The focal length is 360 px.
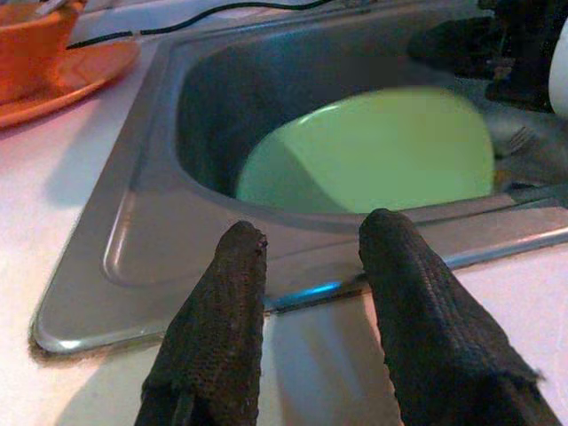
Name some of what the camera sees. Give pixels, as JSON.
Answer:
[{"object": "plate", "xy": [382, 151]}]

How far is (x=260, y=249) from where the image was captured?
89 mm

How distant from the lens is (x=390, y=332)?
0.074 m

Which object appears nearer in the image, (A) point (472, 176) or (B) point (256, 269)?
(B) point (256, 269)

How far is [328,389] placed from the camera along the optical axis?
0.315ft

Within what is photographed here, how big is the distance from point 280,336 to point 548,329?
7.5cm

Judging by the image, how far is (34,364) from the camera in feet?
0.356

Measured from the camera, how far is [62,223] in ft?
0.541

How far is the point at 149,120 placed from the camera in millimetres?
249

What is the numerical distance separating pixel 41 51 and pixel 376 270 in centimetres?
31.4

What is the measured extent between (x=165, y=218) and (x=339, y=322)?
8.7cm

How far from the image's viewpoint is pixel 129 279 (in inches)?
4.98

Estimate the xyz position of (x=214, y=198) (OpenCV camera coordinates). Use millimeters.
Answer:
(-32, -7, 159)

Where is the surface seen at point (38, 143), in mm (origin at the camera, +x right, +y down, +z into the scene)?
(-172, -50, 246)

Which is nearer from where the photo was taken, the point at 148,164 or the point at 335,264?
the point at 335,264

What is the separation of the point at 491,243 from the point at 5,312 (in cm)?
16.7

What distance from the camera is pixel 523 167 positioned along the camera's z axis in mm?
455

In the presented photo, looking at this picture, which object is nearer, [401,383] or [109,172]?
[401,383]
